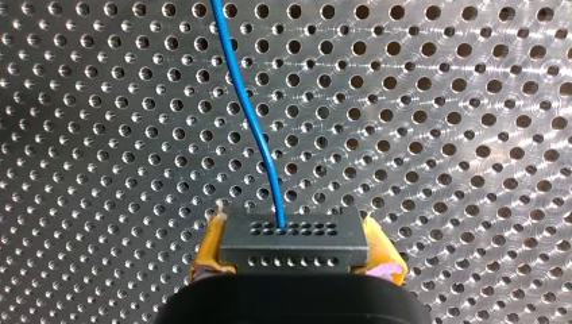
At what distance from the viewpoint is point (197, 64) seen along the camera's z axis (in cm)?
26.7

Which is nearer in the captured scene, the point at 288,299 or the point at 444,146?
the point at 288,299

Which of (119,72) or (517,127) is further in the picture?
(119,72)

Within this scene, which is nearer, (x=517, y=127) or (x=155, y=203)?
(x=517, y=127)

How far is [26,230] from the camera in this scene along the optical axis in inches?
13.22

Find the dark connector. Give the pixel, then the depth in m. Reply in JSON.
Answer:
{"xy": [290, 238], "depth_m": 0.103}

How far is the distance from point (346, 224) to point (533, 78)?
19.2cm

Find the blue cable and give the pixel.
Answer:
(250,115)

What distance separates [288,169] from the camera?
0.930ft

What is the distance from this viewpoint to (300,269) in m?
0.103

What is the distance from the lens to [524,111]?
0.244 metres

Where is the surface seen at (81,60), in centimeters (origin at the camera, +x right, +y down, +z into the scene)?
(-14.1, -7.7, 27.9)

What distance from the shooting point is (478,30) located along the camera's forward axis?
0.233 m

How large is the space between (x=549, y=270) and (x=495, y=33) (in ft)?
0.529

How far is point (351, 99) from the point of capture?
0.846 ft

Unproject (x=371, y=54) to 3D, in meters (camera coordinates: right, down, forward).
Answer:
(0.051, -0.072, 0.247)

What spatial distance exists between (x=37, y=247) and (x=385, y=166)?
11.43 inches

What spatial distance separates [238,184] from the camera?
0.291 metres

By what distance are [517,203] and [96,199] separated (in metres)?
0.300
